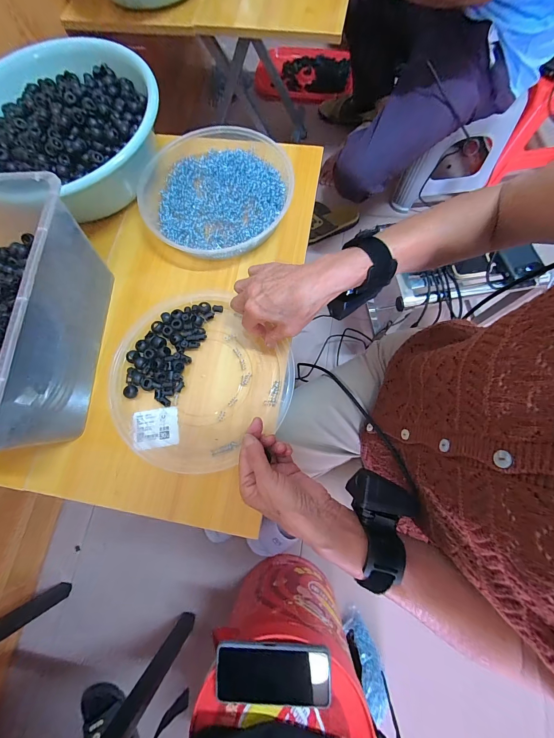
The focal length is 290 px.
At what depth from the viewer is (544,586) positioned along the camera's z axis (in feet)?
0.530

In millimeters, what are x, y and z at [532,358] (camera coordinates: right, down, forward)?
(160, -7, 181)

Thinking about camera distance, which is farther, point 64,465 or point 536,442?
point 64,465

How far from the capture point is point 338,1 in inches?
24.93

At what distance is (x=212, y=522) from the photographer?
34.3 cm

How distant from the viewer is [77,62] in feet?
1.458

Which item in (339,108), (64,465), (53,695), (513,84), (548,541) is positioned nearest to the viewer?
(548,541)

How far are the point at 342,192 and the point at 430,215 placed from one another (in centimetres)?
54.7

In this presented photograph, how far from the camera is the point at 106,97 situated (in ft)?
1.356

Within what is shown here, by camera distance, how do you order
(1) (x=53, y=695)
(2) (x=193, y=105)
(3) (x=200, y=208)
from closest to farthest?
(3) (x=200, y=208), (1) (x=53, y=695), (2) (x=193, y=105)

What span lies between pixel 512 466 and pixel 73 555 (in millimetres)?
1055

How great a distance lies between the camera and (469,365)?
0.231m

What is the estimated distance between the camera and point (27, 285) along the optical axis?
27.1 centimetres

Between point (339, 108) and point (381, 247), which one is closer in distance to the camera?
point (381, 247)

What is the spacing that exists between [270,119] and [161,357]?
3.646 feet

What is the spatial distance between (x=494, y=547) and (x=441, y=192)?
1090 millimetres

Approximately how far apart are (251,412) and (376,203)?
38.38 inches

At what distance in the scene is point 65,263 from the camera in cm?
33.4

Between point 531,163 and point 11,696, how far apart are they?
2.113 metres

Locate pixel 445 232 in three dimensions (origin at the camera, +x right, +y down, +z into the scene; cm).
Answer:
(16.7, -13.5, 28.5)

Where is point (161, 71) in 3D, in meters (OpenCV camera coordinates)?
(-0.432, -1.118, 1.081)

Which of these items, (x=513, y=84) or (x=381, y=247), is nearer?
(x=381, y=247)

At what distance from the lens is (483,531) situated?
20.4 centimetres
